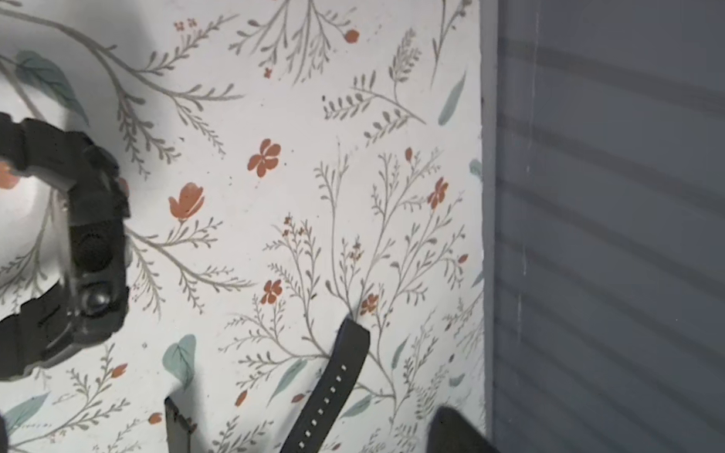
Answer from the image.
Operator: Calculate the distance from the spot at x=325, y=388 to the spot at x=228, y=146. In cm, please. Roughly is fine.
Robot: 17 cm
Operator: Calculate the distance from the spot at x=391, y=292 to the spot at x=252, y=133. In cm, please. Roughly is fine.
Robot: 17 cm
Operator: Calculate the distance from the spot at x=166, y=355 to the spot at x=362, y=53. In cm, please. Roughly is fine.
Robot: 16 cm
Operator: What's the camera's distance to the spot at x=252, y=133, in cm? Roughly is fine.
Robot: 21 cm
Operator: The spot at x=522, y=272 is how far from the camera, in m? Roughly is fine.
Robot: 0.49 m
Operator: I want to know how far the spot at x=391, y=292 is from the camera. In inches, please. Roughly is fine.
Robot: 14 in
